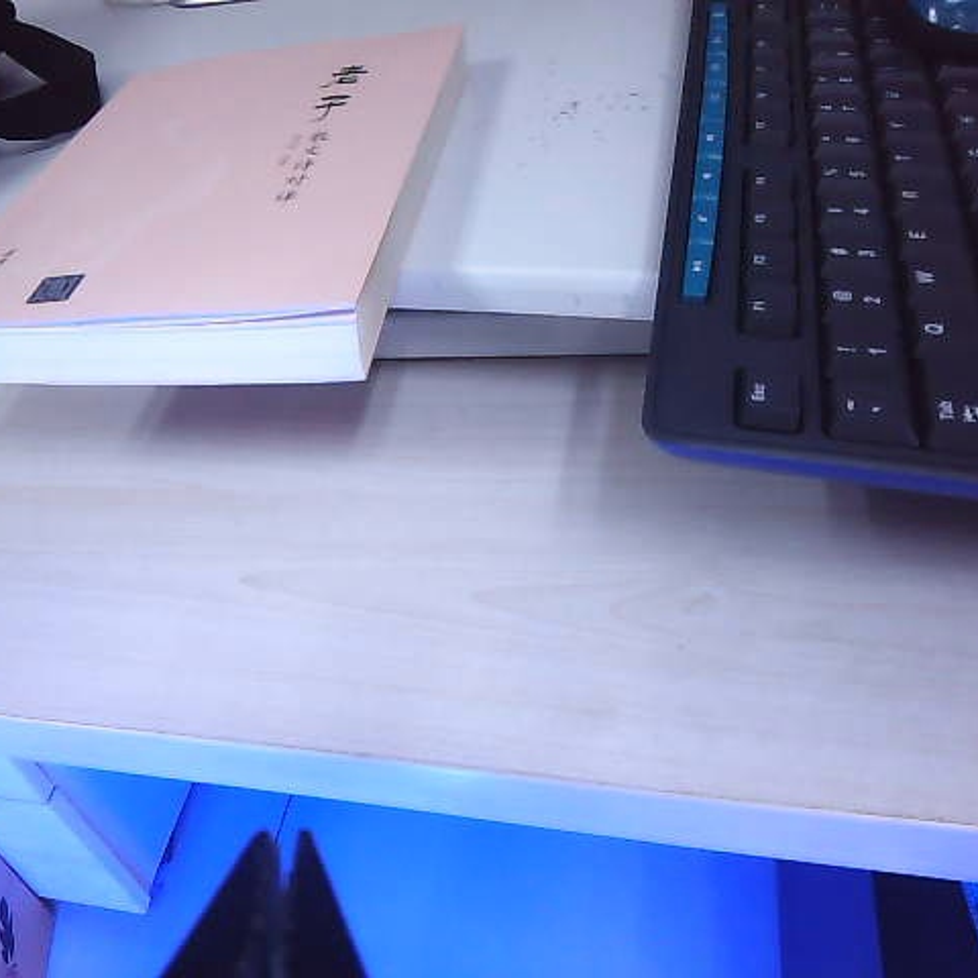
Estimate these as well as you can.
What forward distance along the gripper's axis separates the fingertips from the book near (212, 235)? Report lengths in inches.

Approx. 9.3 inches.

Does the hand's line of travel pass the book near (212, 235) at a distance of 0.8 inches or less?

nope

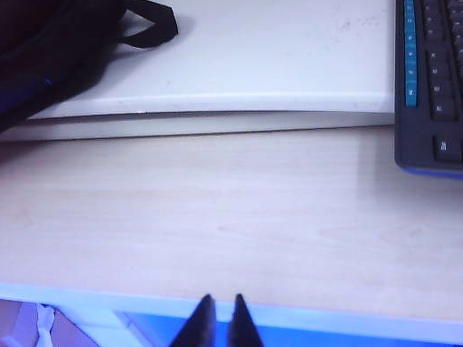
What forward distance along the gripper's axis separates the fingertips from the backpack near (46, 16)? Report lengths in inches.

Approx. 13.6 inches.

